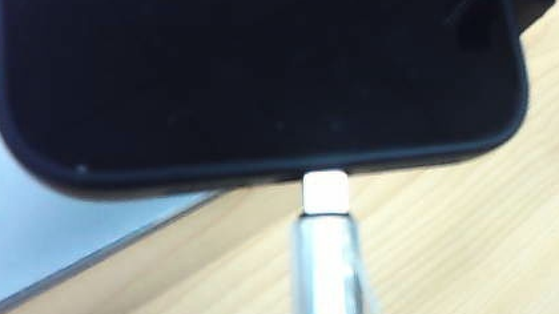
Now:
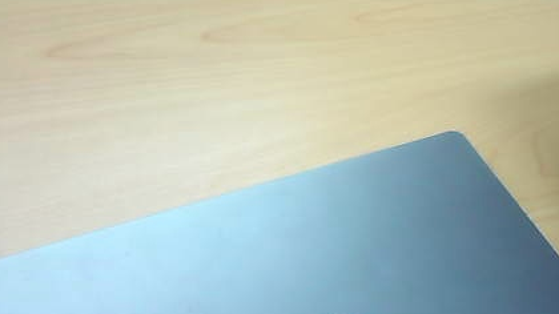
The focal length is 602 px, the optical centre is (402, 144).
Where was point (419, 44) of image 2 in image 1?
out of view
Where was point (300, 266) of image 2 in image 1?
out of view
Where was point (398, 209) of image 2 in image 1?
out of view
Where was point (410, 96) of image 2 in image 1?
out of view
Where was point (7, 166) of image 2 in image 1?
out of view
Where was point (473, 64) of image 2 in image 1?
out of view
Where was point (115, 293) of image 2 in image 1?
out of view
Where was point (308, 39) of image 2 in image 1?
out of view
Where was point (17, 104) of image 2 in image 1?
out of view
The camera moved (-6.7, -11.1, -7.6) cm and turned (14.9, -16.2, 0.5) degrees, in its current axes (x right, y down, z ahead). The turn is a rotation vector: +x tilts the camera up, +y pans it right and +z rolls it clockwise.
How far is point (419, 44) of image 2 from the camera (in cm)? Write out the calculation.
Same point in image 1: out of view, so can't triangulate
Depth by eye ≈ 53.5 cm
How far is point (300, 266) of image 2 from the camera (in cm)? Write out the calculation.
Same point in image 1: out of view, so can't triangulate
Depth by eye ≈ 32.6 cm
